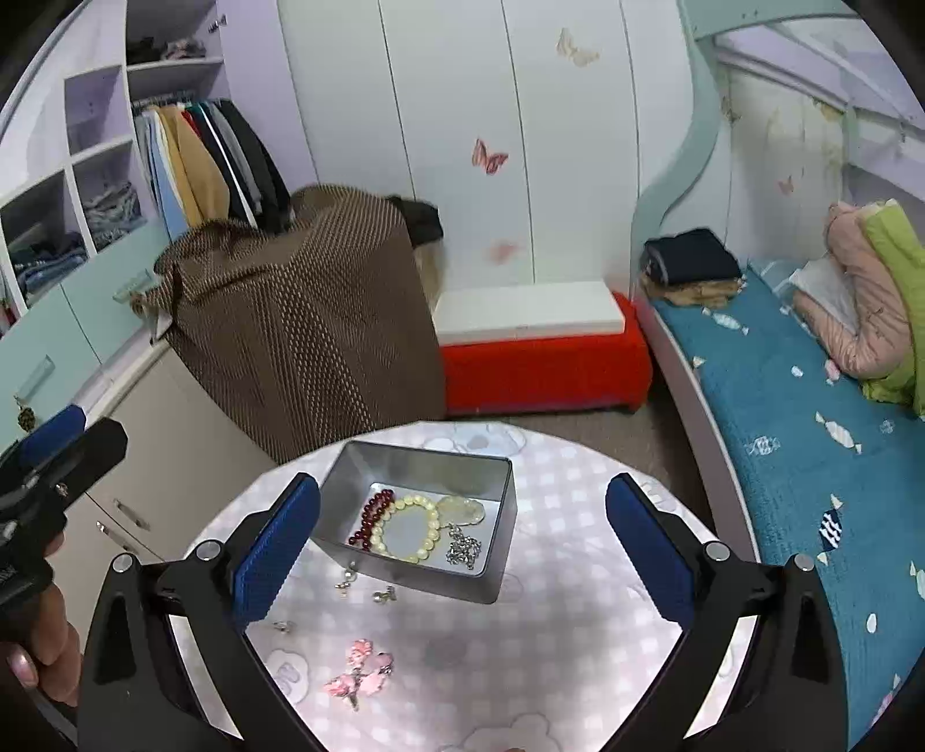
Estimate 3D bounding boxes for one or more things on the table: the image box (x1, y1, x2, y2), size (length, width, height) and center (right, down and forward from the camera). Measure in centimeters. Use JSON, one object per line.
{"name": "gray rectangular box", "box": [312, 441, 517, 604], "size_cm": [15.1, 10.2, 6.6], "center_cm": [-3.7, 11.3, 25.8]}

